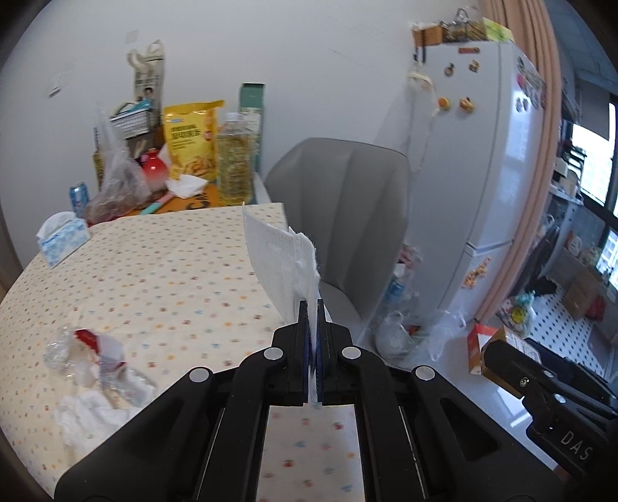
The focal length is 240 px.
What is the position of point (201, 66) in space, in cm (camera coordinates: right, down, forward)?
(-41.8, -70.8, 65.6)

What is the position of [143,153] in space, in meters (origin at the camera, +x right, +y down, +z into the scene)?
(-0.585, -0.332, 0.643)

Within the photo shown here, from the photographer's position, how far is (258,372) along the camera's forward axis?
6.7 centimetres

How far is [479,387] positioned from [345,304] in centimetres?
89.7

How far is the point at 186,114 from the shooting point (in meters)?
0.594

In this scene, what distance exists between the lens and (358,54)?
0.772 meters

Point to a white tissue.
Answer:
(282,263)

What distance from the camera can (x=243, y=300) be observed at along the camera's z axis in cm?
29.4

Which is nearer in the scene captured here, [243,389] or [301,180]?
[243,389]

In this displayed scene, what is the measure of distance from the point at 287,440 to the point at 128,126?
967mm

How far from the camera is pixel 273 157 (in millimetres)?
945

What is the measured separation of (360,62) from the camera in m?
0.794

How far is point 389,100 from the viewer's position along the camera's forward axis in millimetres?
912

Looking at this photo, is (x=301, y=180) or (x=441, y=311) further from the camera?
(x=441, y=311)

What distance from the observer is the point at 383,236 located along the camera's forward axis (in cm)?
60.0

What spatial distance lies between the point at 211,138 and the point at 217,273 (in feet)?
1.812

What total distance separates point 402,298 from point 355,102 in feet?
2.988

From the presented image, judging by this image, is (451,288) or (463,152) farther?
(451,288)
